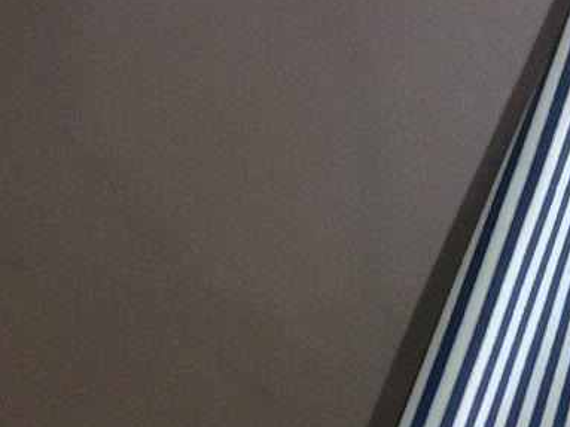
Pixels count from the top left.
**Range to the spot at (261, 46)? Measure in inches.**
about 6.7 inches

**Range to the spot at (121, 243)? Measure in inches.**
about 6.4 inches

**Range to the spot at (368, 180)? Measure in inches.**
about 6.7 inches

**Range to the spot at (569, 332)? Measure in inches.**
about 6.8 inches

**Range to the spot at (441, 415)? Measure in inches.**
about 6.5 inches

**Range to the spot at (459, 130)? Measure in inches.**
about 6.9 inches

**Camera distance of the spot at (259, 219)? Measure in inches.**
about 6.6 inches

